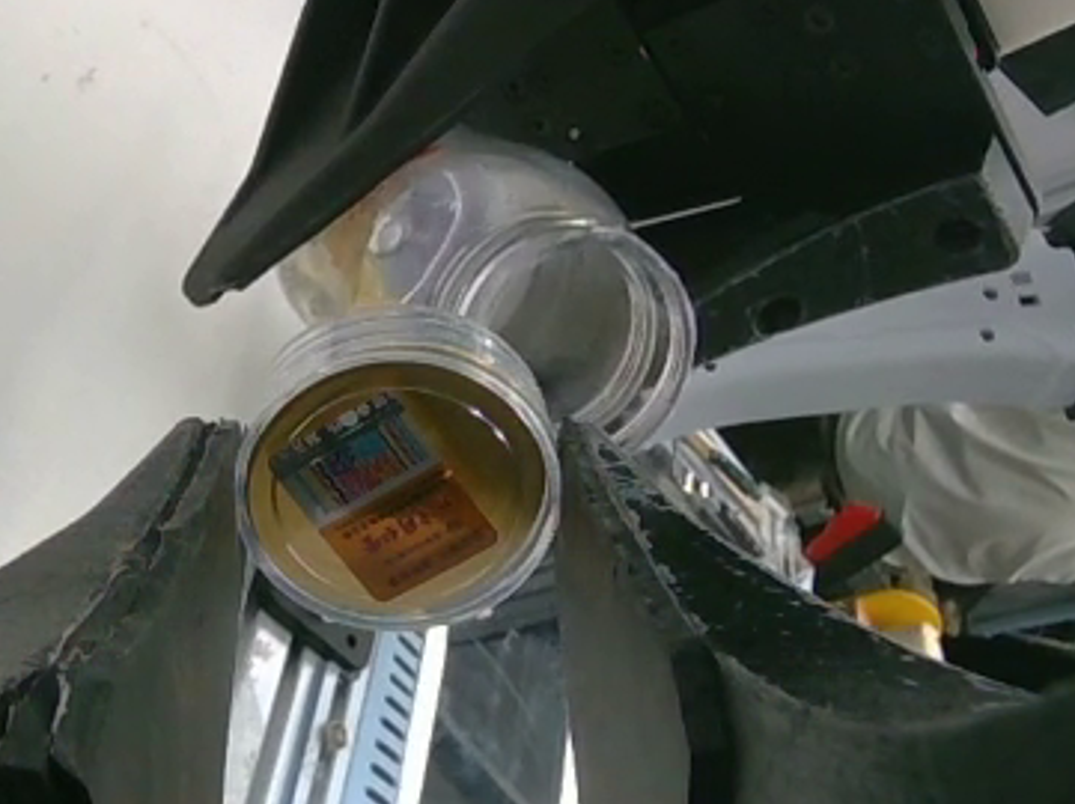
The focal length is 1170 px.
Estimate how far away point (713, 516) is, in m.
0.891
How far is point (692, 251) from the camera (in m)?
0.222
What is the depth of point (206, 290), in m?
0.196
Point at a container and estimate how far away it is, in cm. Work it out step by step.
Location: (397, 471)
Opposite edges: (397, 308), (397, 626)
Apparent size = 626 - 308 = 318 px
Actual size ≈ 4.0 cm
Depth = focal length * actual size / apparent size = 1170 * 4.0 / 318 = 14.7 cm
